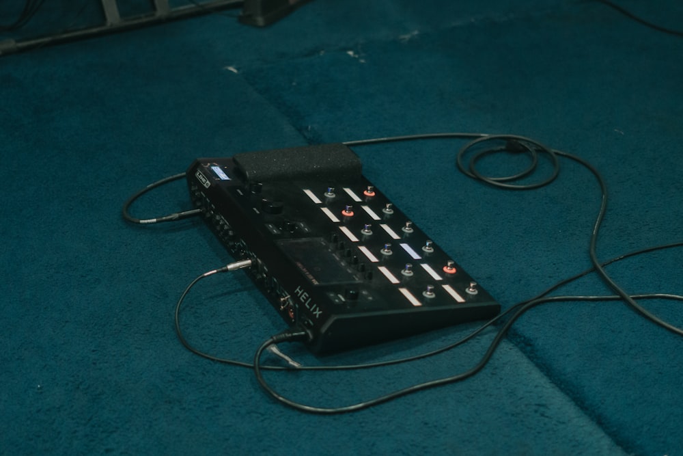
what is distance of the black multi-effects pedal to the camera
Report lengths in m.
1.88 m
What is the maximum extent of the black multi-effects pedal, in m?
0.54 m
